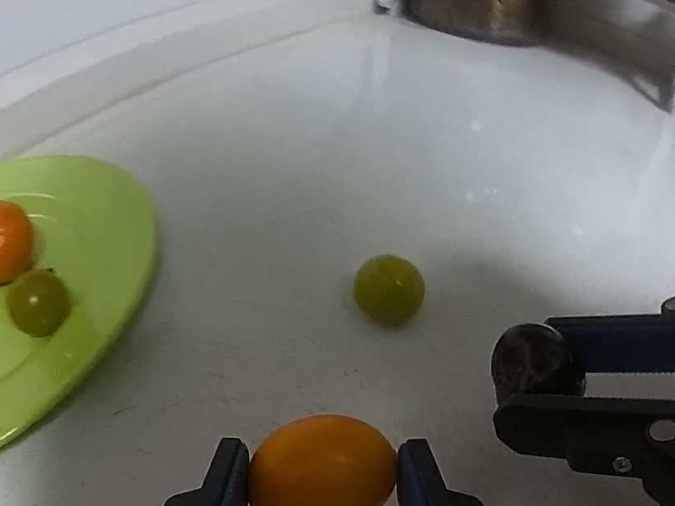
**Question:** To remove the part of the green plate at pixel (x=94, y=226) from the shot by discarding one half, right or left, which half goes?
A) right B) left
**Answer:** B

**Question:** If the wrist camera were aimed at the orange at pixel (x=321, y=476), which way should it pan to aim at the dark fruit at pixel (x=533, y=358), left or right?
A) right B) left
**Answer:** A

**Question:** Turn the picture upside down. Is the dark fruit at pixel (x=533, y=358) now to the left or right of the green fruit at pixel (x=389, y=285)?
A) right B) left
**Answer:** B

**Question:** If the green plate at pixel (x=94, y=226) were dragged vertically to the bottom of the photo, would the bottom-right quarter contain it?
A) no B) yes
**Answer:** A

